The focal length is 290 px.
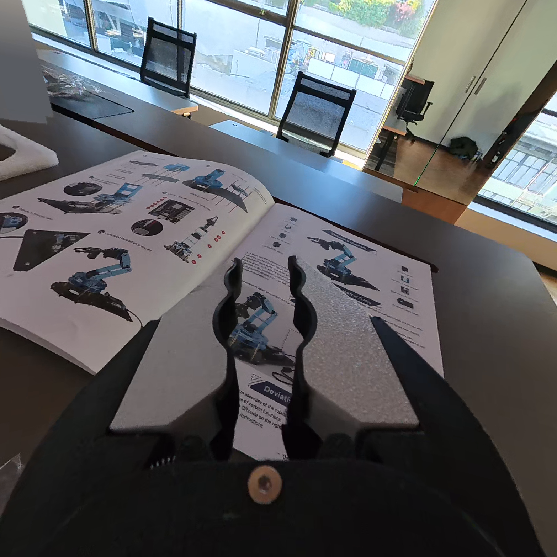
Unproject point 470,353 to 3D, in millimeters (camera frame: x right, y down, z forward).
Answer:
(173, 68, 263)

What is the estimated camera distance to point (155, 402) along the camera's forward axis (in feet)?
0.22

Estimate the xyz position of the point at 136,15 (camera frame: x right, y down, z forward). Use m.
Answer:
(-1.595, -2.929, 3.234)

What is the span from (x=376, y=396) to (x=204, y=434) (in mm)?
43

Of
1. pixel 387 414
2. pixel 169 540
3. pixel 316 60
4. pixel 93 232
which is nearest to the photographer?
pixel 169 540

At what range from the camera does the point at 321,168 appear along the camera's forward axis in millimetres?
1675

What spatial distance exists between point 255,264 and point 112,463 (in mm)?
225

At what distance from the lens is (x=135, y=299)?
0.19 m

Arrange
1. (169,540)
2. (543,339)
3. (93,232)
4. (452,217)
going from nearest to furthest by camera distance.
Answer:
(169,540)
(93,232)
(543,339)
(452,217)

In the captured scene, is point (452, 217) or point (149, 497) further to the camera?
point (452, 217)

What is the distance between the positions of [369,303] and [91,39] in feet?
16.37

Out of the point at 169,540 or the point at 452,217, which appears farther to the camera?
the point at 452,217

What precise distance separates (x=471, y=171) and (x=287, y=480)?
2.97m

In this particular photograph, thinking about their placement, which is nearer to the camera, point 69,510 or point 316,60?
point 69,510

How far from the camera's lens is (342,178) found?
1653 millimetres

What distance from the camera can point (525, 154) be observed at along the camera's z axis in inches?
108.94

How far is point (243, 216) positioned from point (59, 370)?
21.5 centimetres

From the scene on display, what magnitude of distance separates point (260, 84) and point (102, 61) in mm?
2055

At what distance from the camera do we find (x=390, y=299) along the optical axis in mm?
290

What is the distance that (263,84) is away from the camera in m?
3.19

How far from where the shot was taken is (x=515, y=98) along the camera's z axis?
208.8 centimetres

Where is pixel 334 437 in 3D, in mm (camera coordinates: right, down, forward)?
(12, 34, 60)

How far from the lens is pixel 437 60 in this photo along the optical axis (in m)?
2.11
